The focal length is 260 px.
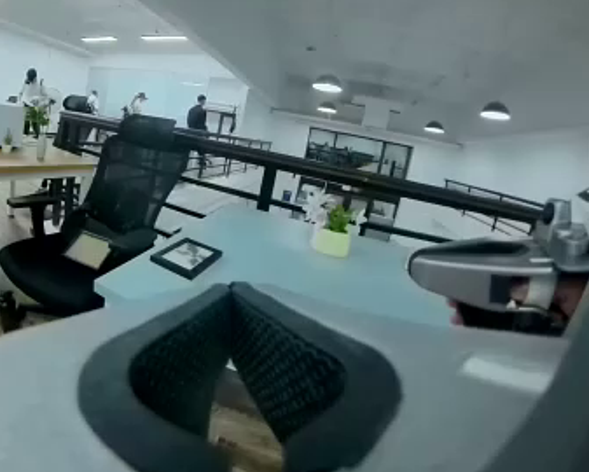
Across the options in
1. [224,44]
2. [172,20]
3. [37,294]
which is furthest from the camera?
[224,44]

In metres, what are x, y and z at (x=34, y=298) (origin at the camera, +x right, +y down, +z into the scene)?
(-0.832, 0.278, 0.644)

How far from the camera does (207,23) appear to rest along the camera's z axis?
2.255 meters

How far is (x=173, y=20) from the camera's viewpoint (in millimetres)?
1854

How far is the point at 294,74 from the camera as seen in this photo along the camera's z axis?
5.267 metres

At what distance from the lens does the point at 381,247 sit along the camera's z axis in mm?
1058

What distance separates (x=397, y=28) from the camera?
3209 mm

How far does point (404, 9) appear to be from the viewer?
2739 mm

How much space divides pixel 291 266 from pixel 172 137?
2.830ft

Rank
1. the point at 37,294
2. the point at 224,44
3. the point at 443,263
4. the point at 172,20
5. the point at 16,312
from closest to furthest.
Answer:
1. the point at 443,263
2. the point at 37,294
3. the point at 16,312
4. the point at 172,20
5. the point at 224,44

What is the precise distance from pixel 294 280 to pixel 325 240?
0.760 ft

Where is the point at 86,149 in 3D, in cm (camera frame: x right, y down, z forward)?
(-138.3, -51.2, 134.4)

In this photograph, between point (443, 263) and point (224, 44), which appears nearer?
point (443, 263)

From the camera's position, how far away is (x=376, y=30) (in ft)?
11.042

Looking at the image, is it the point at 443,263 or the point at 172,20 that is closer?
the point at 443,263

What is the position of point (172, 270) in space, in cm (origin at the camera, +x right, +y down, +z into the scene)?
(-25.1, 8.2, 52.8)

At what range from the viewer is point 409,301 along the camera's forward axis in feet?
2.234

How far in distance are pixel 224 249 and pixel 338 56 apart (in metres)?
5.136

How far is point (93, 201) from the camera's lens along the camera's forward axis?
40.94 inches

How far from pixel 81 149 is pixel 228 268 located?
1563mm

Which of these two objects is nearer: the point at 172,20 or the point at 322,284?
the point at 322,284

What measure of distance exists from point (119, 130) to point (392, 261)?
53.89 inches

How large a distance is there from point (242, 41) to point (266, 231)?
362.0cm
